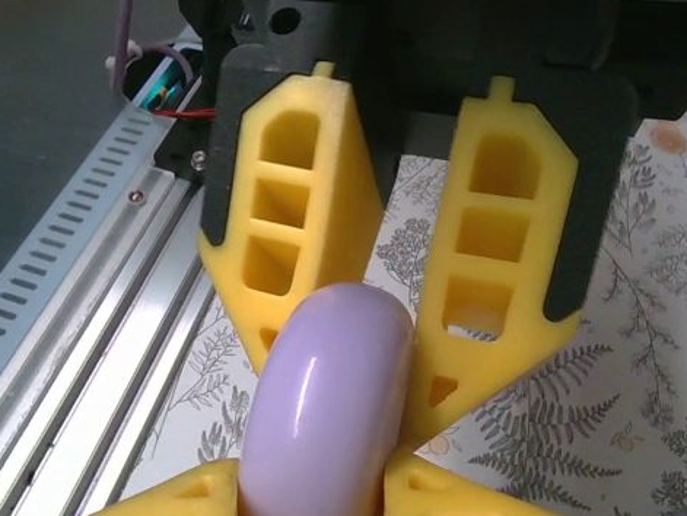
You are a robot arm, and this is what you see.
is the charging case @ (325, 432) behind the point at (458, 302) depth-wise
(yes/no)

no

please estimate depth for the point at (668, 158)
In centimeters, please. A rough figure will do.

about 44 cm

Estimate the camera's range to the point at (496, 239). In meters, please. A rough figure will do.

about 0.10 m

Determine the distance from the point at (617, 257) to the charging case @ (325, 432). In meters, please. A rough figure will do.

about 0.36 m

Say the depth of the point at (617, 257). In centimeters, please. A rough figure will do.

about 38 cm

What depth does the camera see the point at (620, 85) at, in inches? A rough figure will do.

about 4 in

